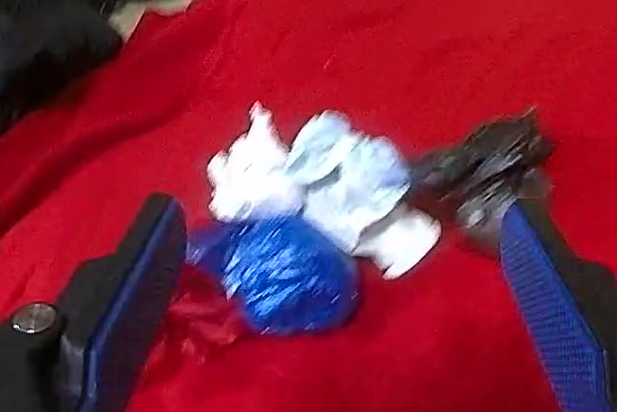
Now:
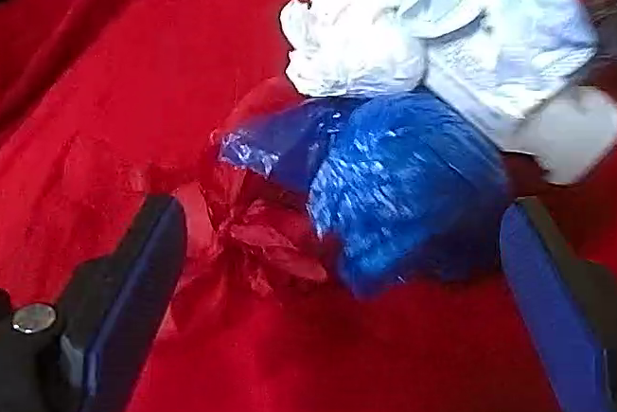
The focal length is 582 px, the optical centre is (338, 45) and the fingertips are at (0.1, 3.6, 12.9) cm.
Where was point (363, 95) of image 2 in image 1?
[260, 217]
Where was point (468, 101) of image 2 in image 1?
[329, 224]
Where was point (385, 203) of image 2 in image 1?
[279, 276]
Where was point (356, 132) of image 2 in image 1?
[256, 234]
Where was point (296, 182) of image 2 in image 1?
[215, 273]
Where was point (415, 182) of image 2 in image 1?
[292, 259]
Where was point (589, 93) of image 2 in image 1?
[415, 215]
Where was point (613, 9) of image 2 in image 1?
[427, 161]
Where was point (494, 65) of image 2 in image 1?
[344, 200]
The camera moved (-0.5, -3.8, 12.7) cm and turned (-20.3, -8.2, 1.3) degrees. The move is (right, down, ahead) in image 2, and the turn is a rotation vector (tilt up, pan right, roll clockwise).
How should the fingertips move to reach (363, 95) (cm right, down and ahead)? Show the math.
Match in image 1: (260, 217)
Lens distortion: too large to triangulate
Estimated depth ≈ 21.8 cm
Right of the camera = (x - centre x) · depth / focal length = (363 - 338) · 21.8 / 582 = 0.9 cm
Down from the camera = (y - centre y) · depth / focal length = (95 - 45) · 21.8 / 582 = 1.9 cm
From the fingertips = (right, down, depth) - fingertips = (0.9, 1.9, 21.8) - (0.1, 3.6, 12.9) = (0.8, -1.7, 8.9) cm
Is that point where the fingertips would close? no
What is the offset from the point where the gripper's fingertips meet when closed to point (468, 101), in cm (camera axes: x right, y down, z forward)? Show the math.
Match in image 1: (329, 224)
Lens distortion: too large to triangulate
Estimated depth ≈ 20.8 cm
Right of the camera ≈ 4.8 cm
Down from the camera ≈ 2.1 cm
From the fingertips = (right, down, depth) - fingertips = (4.8, 2.1, 20.8) - (0.1, 3.6, 12.9) = (4.7, -1.5, 7.9) cm
Is that point where the fingertips would close? no
